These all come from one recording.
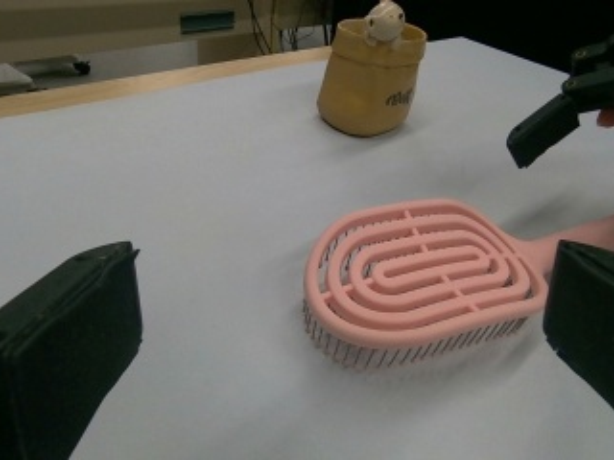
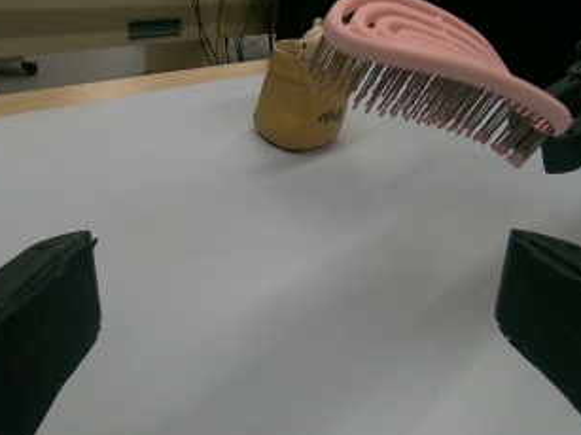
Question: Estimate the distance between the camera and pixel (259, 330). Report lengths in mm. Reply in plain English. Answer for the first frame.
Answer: 192 mm.

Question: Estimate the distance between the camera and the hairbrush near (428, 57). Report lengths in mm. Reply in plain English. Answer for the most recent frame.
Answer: It's roughly 143 mm from the lens.

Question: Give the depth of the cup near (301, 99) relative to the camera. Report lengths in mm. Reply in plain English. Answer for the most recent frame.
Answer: The camera is 337 mm from the cup near (301, 99).

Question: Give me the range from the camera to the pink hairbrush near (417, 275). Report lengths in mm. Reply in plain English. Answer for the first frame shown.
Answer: Close to 186 mm.

